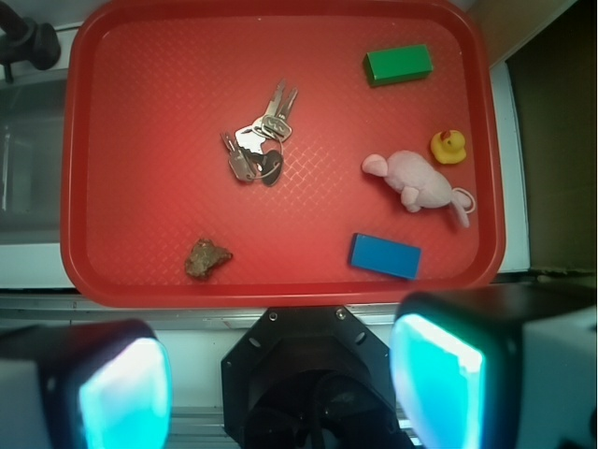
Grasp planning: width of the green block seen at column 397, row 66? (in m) It measures about 0.033m.
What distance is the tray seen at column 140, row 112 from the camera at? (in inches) The camera is 11.6in from the tray seen at column 140, row 112.
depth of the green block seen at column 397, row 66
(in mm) Estimated at 289mm.
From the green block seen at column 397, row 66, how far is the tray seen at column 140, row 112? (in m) The distance is about 0.253m.
